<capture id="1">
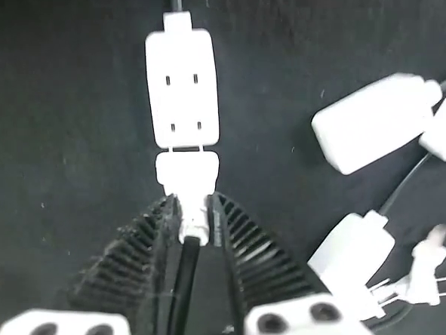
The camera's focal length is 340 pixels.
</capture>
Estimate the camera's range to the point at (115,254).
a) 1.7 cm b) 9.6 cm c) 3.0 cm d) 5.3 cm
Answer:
b
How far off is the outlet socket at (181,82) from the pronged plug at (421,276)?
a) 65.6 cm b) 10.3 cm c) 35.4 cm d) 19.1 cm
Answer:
d
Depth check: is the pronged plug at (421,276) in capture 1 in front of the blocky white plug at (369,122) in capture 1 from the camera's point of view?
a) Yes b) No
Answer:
b
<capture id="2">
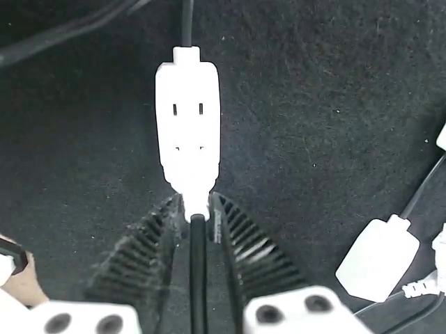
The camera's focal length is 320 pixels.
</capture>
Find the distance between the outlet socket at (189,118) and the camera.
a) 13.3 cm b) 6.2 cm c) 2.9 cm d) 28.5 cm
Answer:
a
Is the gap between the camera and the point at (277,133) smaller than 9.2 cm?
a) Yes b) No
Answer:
b
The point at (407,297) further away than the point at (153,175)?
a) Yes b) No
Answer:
a
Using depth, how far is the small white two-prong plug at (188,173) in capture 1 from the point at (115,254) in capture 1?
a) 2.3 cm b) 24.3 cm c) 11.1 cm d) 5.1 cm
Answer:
d
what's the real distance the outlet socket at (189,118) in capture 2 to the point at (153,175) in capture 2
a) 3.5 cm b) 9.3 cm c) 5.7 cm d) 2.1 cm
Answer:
c
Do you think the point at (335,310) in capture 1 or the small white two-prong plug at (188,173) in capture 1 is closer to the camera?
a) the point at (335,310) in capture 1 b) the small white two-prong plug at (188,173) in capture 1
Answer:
a
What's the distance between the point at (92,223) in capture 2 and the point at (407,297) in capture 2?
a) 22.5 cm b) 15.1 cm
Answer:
a
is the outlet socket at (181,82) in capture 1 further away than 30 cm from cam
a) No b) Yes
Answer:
a
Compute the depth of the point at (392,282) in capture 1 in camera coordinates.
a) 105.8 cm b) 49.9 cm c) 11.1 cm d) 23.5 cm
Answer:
d
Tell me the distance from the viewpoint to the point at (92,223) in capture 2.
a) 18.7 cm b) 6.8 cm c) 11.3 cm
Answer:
a
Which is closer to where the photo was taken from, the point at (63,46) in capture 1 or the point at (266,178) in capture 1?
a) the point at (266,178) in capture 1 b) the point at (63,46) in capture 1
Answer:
b
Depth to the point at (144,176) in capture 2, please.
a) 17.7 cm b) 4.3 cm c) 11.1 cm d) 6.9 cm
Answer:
a
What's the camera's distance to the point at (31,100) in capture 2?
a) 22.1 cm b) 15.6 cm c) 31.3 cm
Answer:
b
